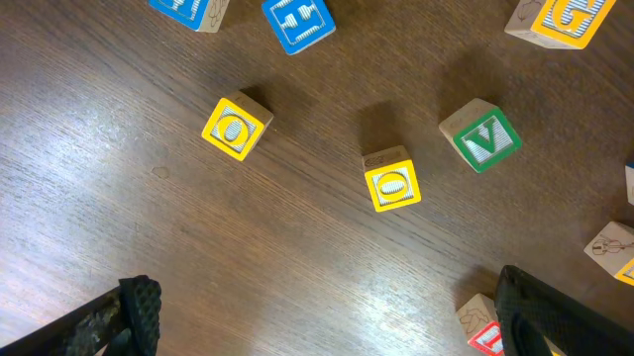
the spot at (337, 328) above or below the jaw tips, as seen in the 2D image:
below
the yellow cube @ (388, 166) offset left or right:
45 mm right
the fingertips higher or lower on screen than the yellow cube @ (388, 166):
lower
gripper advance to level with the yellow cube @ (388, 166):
111 mm
